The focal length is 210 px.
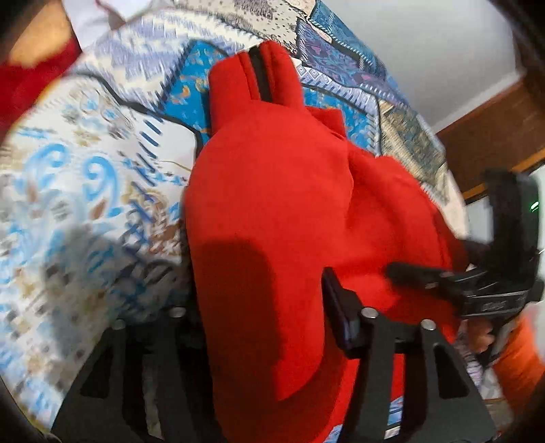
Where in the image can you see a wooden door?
[493, 125]

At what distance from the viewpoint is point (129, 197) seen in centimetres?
8.1

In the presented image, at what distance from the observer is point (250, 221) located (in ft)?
0.295

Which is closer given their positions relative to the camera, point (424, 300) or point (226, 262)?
point (226, 262)

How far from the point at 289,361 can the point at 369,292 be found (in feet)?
0.225

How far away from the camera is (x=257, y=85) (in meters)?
0.120

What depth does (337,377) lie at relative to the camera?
0.253 feet

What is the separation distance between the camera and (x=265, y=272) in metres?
0.084

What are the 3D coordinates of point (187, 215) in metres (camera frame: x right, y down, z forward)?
(-0.043, -0.002, 0.100)

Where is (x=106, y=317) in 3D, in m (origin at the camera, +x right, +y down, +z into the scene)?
(-0.074, 0.043, 0.062)

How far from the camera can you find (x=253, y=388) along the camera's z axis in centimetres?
6.6

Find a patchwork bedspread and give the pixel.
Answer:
[85,177]

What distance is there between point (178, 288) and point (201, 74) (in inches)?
7.10

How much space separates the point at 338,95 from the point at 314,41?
9.73 inches

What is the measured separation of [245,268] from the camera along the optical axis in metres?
0.084

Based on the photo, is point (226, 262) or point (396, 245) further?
point (396, 245)

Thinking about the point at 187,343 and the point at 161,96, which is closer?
the point at 187,343

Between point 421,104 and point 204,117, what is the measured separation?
2.182 meters

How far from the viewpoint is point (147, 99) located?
11.0 cm

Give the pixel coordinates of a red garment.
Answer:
[272,211]
